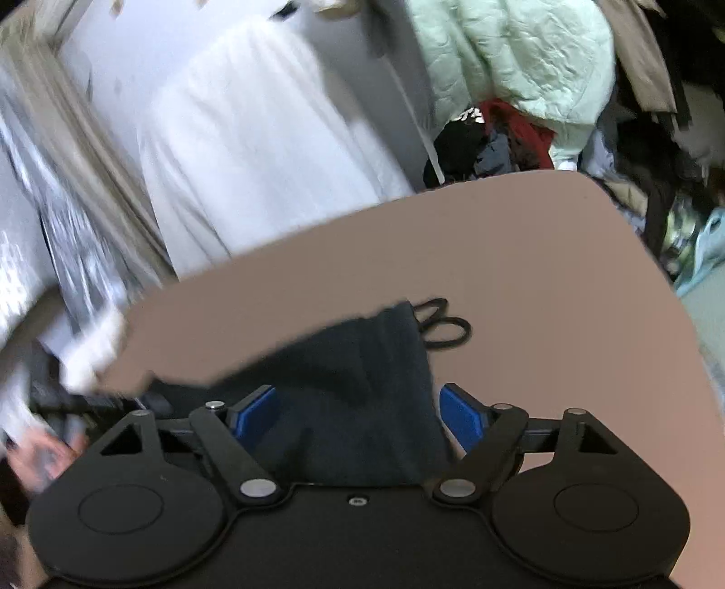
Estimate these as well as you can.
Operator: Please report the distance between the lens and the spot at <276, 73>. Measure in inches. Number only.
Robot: 25.8
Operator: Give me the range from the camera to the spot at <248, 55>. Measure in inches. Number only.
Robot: 25.2
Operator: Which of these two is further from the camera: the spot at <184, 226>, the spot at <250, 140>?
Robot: spot at <184, 226>
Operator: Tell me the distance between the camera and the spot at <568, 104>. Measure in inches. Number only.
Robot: 23.0
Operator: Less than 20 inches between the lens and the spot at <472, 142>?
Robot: No
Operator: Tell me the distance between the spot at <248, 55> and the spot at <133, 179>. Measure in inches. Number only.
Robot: 39.0
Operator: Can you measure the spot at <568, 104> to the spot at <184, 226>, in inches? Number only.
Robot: 46.6
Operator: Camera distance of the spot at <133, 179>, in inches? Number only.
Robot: 49.7
